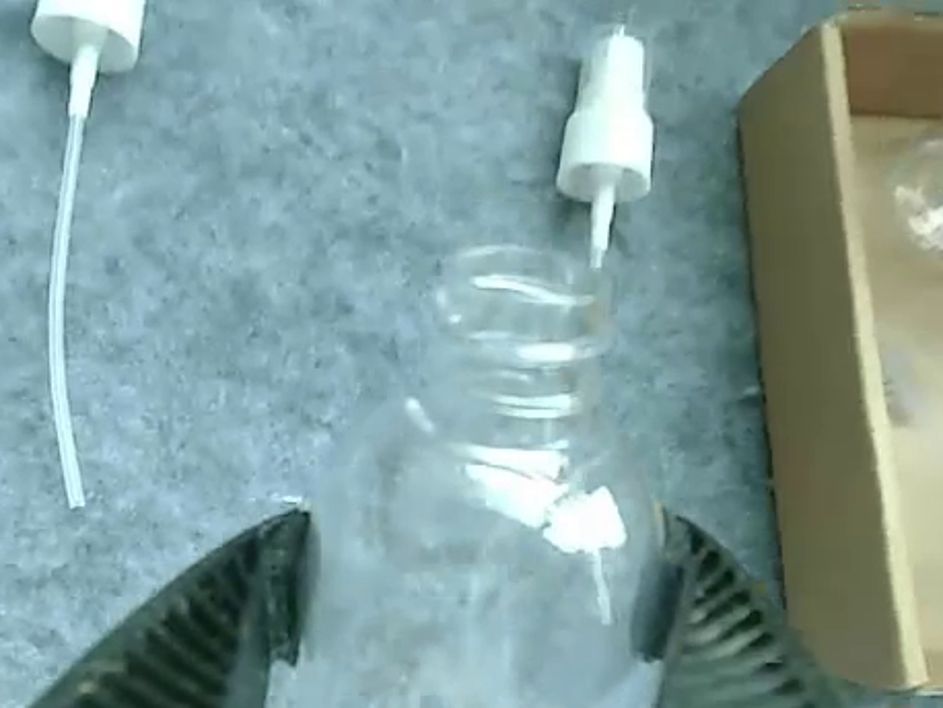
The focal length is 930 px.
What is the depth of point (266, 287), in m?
0.222
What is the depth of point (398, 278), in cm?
22.9
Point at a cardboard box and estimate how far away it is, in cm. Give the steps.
Location: (797, 285)
Edges: (892, 9), (892, 690)
Apparent span = 690 − 9 = 681 px
Actual span ≈ 15.6 cm
Depth = focal length × actual span / apparent span = 930 × 15.6 / 681 = 21.3 cm
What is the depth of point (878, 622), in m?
0.197
